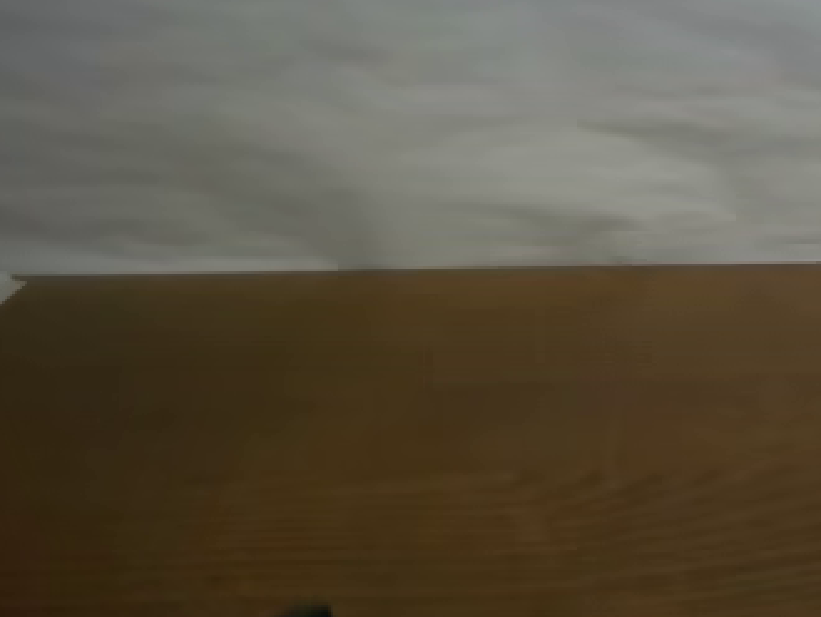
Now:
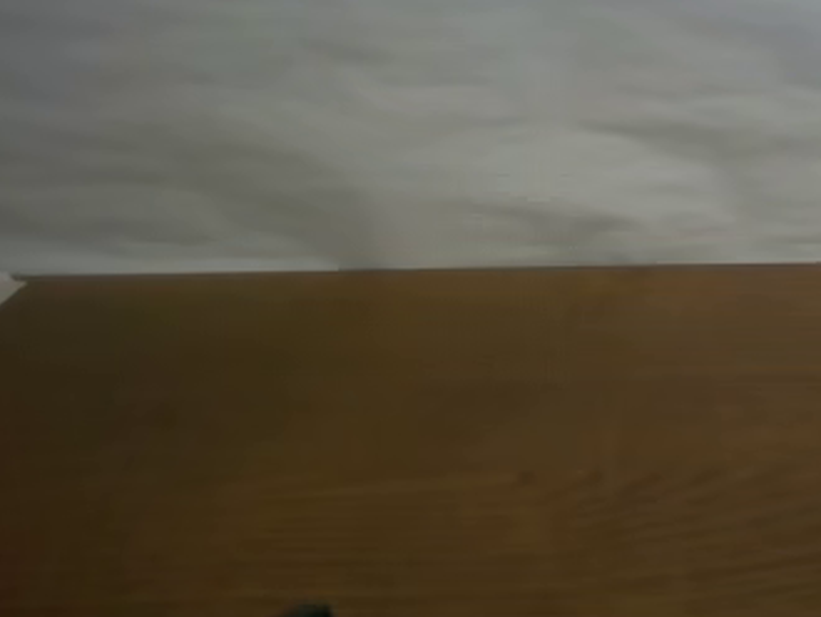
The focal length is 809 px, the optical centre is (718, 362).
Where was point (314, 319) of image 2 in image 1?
[313, 320]
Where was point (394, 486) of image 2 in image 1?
[393, 486]
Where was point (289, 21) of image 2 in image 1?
[288, 21]
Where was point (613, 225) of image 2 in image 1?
[612, 225]
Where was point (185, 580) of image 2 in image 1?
[184, 581]
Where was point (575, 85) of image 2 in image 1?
[575, 86]
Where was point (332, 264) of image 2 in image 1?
[330, 265]
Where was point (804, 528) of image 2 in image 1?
[804, 528]
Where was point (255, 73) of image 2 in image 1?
[253, 73]
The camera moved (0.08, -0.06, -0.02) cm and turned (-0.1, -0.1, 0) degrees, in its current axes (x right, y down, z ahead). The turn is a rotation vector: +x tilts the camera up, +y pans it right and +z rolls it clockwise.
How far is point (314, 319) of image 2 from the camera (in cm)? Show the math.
Match in image 1: (313, 320)
Lens distortion: small
Without the rotation = (313, 320) rotated by (0.1, 0.1, 0) degrees = (315, 319)
Disparity in x = 315 - 314 = 1 px, too small to triangulate
Depth ~ 55.9 cm
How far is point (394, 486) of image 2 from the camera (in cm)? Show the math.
Match in image 1: (393, 486)
Lens distortion: small
Without the rotation = (393, 486) rotated by (0.1, 0.1, 0) degrees = (395, 484)
Disparity in y = 484 - 486 = -2 px, too small to triangulate
Depth ~ 40.4 cm
